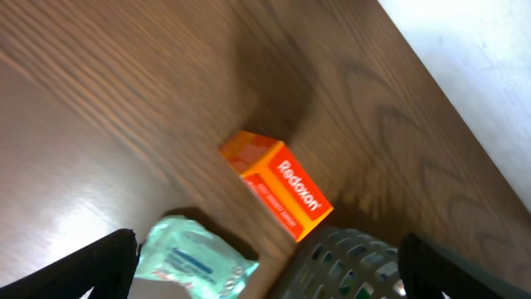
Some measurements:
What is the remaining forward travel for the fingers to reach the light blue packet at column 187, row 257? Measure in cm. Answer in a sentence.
To be level with the light blue packet at column 187, row 257, the gripper must still advance 13.7 centimetres.
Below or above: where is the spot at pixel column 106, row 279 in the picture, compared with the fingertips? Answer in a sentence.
In the picture, the spot at pixel column 106, row 279 is below the fingertips.
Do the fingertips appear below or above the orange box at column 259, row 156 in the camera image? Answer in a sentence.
In the camera image, the fingertips are below the orange box at column 259, row 156.
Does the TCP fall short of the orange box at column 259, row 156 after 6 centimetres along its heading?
Yep.
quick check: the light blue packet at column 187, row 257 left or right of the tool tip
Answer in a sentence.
Relative to my fingers, the light blue packet at column 187, row 257 is on my left.
